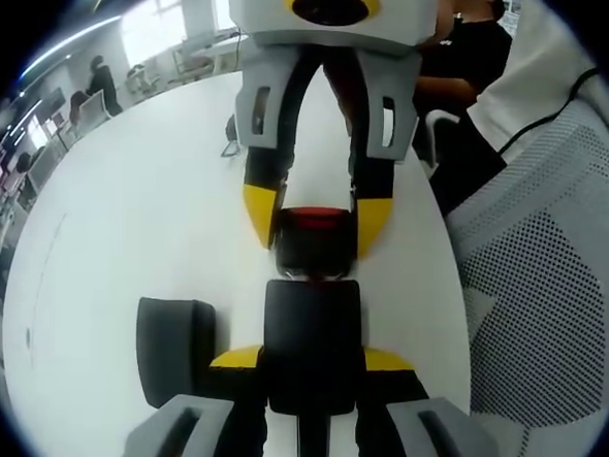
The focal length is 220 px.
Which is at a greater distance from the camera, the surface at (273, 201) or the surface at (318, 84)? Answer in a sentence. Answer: I think the surface at (318, 84).
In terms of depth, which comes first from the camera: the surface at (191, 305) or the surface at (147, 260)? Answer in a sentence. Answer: The surface at (191, 305) is nearer.
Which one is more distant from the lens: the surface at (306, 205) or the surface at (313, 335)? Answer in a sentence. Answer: The surface at (306, 205), it's more distant.
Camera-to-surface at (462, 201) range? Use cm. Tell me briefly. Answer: Roughly 15.9 centimeters from the viewpoint.
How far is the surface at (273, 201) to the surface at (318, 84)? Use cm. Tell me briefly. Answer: About 33.0 centimeters apart.
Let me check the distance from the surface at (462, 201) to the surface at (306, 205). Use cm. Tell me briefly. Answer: Just about 14.4 centimeters.
